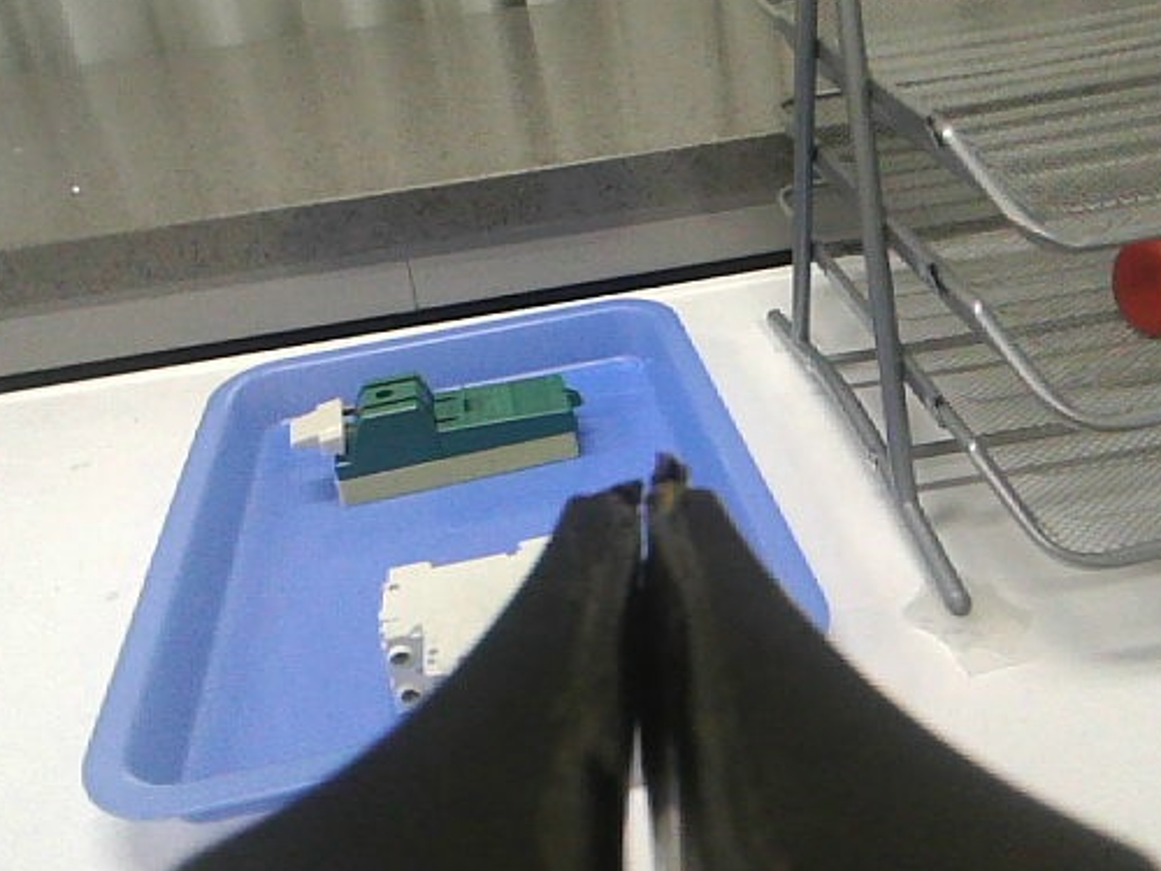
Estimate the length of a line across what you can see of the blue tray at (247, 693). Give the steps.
Real size ~ 26.6 cm
Edges: (130, 630), (737, 432)
Size in the image = sqrt((737 - 130)**2 + (630 - 432)**2) = 638 px
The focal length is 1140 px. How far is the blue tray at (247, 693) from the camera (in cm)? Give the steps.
Depth = focal length * real size / size in the image = 1140 * 26.6 / 638 = 47.5 cm
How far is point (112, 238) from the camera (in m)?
0.70
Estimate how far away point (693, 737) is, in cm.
7.7
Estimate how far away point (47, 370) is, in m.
0.73
